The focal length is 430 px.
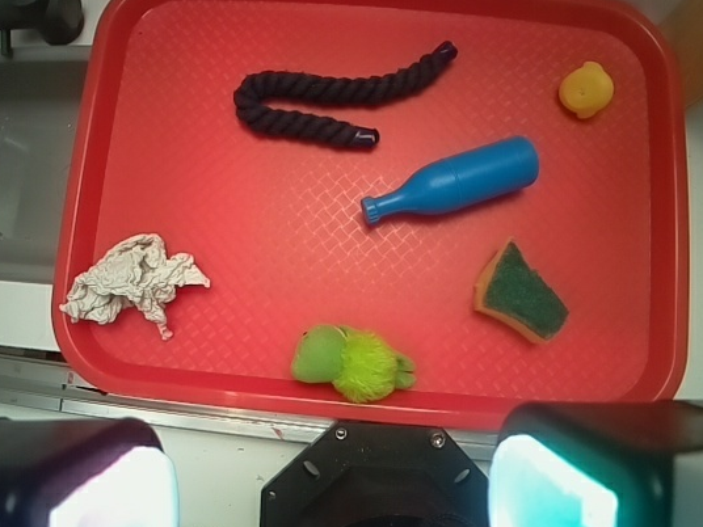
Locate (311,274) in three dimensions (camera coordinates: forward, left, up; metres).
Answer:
(0.299, 0.027, -0.007)

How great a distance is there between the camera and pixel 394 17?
33.0cm

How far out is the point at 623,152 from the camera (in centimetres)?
32.0

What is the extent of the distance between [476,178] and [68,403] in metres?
0.32

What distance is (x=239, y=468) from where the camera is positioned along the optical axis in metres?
0.28

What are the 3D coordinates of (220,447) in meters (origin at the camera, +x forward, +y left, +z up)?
(0.286, 0.090, -0.128)

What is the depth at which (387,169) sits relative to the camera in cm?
31.2

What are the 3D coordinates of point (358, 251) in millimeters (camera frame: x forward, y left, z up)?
(303, -5, 9)

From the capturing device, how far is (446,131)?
317mm

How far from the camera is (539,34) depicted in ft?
1.09

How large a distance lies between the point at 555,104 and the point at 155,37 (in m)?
0.30

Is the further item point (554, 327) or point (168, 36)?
point (168, 36)

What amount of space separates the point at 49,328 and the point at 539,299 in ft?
1.11

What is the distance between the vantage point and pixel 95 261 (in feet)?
0.97

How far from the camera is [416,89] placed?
1.030ft

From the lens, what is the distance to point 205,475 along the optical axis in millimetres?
283

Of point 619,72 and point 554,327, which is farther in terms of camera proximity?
point 619,72

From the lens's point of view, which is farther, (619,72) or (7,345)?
(619,72)

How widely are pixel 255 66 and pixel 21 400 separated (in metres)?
0.30

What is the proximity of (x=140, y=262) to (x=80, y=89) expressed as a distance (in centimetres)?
16.4

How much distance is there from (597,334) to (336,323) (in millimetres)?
180
